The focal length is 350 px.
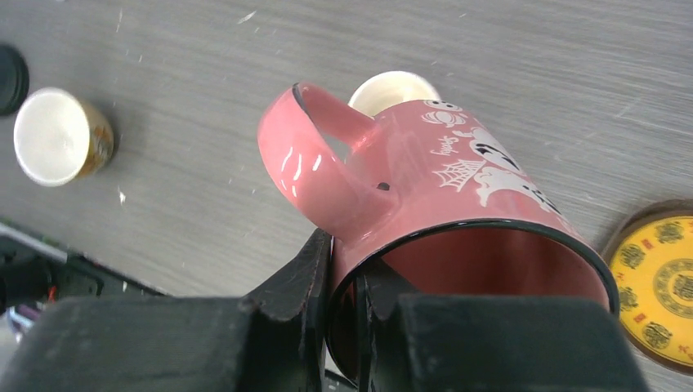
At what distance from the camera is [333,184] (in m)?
0.09

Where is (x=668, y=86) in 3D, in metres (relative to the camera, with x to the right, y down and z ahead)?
(0.312, -0.107, 0.341)

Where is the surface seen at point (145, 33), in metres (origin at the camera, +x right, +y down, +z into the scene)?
(-0.270, -0.217, 0.464)

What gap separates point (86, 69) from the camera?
48.7 cm

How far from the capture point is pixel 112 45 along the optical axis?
0.48 m

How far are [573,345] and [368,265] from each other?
6.7cm

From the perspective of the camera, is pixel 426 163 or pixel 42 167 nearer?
pixel 426 163

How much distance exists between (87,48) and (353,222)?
573 mm

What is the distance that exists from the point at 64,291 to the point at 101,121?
0.836 ft

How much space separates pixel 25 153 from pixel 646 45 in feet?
2.34

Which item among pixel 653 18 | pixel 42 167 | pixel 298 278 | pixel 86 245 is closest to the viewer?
pixel 298 278

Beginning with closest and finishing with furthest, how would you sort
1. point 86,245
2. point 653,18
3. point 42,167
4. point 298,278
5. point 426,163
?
point 298,278 < point 426,163 < point 653,18 < point 42,167 < point 86,245

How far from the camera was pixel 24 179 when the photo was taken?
1.699 feet

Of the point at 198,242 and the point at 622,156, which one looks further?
the point at 198,242

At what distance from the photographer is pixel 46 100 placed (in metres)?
0.43

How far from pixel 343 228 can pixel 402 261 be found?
63 mm

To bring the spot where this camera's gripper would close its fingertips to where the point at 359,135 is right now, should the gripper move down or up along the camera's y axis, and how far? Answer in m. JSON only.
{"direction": "up", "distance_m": 0.043}

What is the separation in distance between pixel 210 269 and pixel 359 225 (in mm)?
411

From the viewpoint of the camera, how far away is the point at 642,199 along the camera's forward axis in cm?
34.9

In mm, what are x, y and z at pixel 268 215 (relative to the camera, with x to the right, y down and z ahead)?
(-99, 22, 437)

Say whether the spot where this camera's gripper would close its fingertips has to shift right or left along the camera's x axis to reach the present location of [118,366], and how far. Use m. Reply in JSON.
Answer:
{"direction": "left", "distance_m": 0.017}

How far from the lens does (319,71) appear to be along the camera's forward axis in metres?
0.42

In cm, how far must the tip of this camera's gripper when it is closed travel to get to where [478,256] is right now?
5.9

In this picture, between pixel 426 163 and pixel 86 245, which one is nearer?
pixel 426 163

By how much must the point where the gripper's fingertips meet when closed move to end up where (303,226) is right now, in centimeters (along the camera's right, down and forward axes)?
(-5.1, 1.9, 27.8)

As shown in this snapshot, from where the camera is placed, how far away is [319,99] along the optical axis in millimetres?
126

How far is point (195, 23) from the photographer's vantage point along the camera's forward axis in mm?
448
